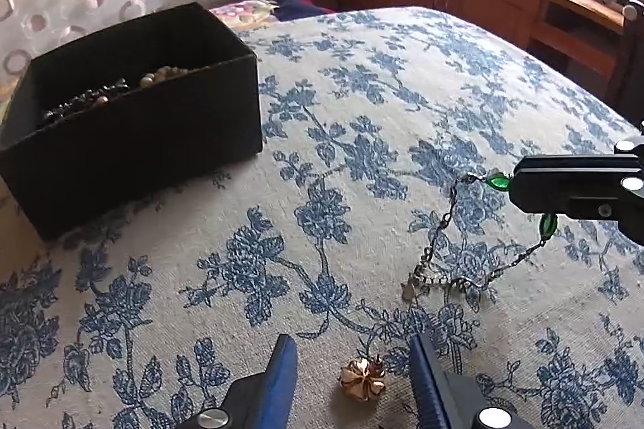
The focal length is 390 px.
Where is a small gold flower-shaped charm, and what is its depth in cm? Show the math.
Pixel: (360, 378)
Endpoints: (339, 383), (382, 376)
Span in the image = sqrt((382 - 339)**2 + (383 - 376)**2) = 44 px
True span ~ 1.4 cm
Depth = focal length * true span / span in the image = 390 * 1.4 / 44 = 12.4 cm
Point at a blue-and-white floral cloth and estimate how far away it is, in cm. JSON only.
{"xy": [93, 360], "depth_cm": 11.8}
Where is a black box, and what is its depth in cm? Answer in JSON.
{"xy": [71, 169], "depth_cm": 13.5}
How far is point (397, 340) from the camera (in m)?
0.14
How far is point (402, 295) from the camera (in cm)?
15.0
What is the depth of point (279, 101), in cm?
23.1
